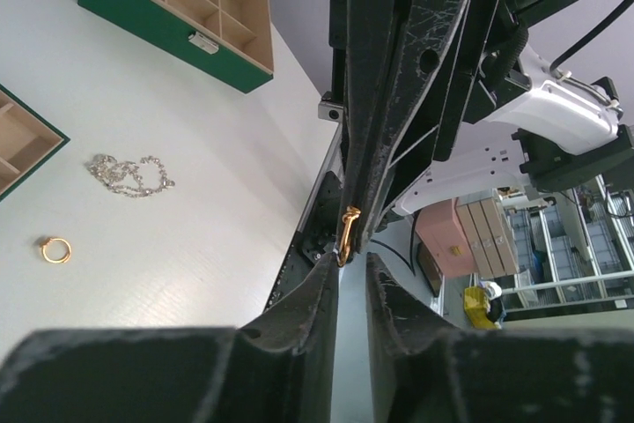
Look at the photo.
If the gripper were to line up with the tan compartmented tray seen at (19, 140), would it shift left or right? Left.
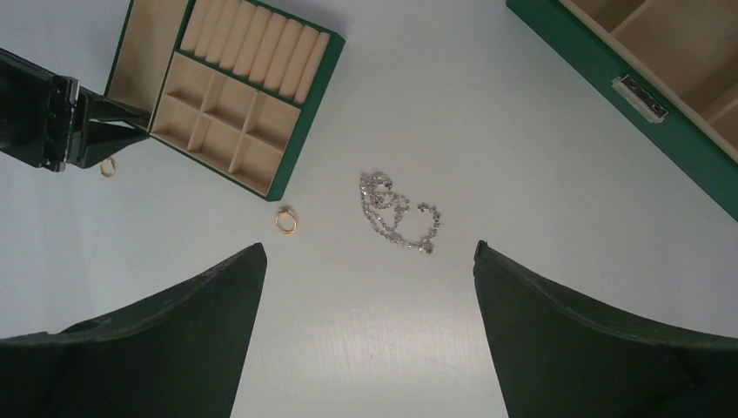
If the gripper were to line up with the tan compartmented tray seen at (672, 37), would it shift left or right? Right.
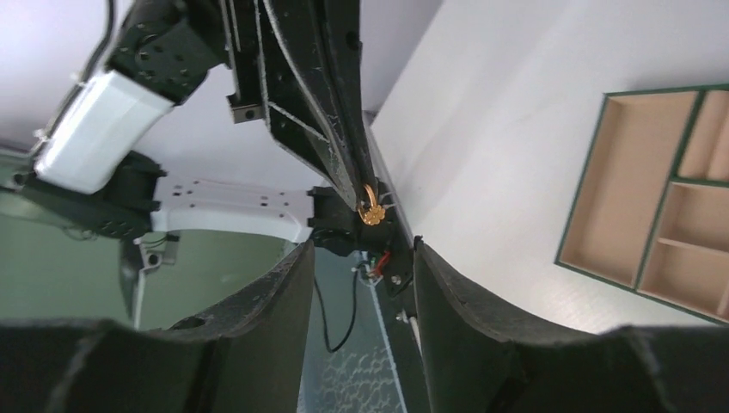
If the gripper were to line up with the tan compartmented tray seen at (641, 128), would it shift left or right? Right.
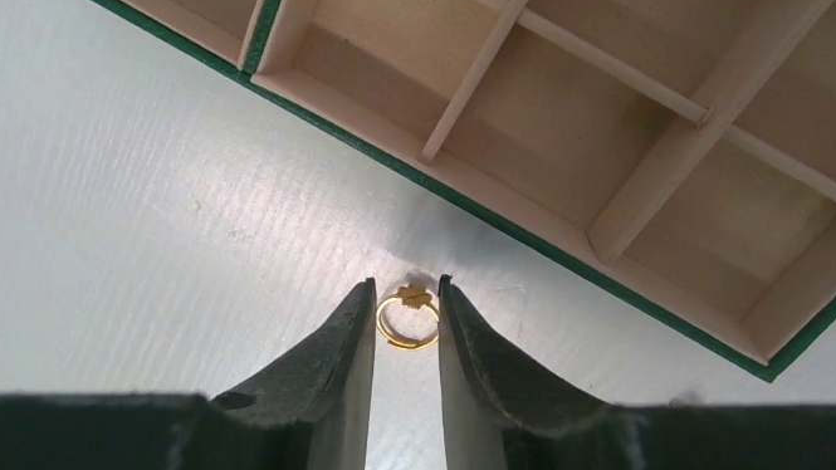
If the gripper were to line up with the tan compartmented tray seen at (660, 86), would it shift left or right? Right.
